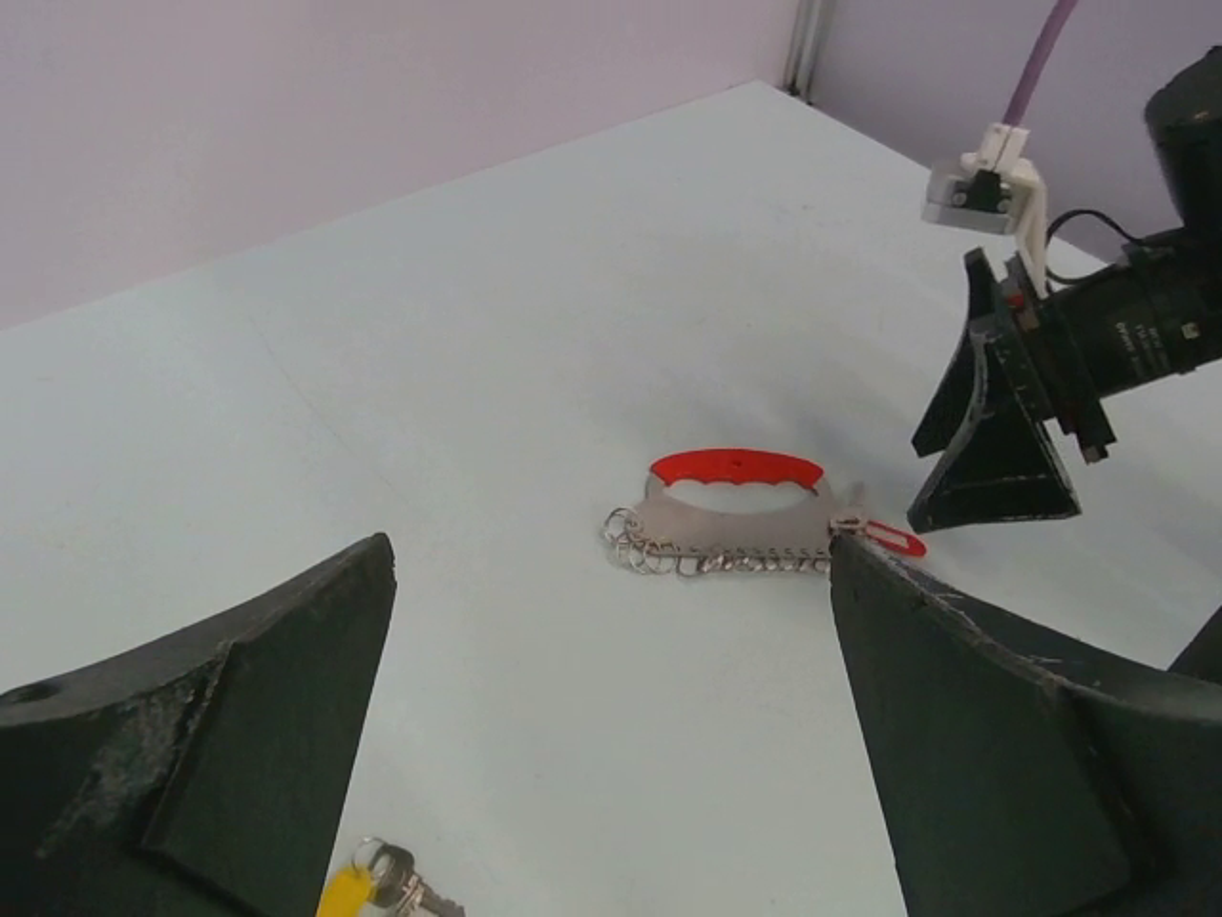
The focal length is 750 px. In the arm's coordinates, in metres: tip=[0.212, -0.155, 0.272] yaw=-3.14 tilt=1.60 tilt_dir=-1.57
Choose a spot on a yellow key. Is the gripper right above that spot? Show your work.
Yellow key: at (350, 889)
Spot straight below the gripper: (595, 869)
Gap right in the image: about -0.110 m
Gap up in the image: about -0.011 m
Image right, in the arm's axes = (cos(yaw), sin(yaw)) = (cos(-3.14), sin(-3.14)) = (-1.000, -0.002)
Image up, in the arm's axes = (-sin(yaw), cos(yaw)) = (0.002, -1.000)
Move = gap right * image right + gap up * image up = -0.110 * (-1.000, -0.002) + (-0.011) * (0.002, -1.000) = (0.110, 0.011) m
New position = tip + move = (0.212, -0.155) + (0.110, 0.011) = (0.322, -0.144) m
Distance to move = sqrt(0.110^2 + 0.011^2) = 0.111 m
Lined up (within 0.02 m)? 0.111 >= 0.02, so no
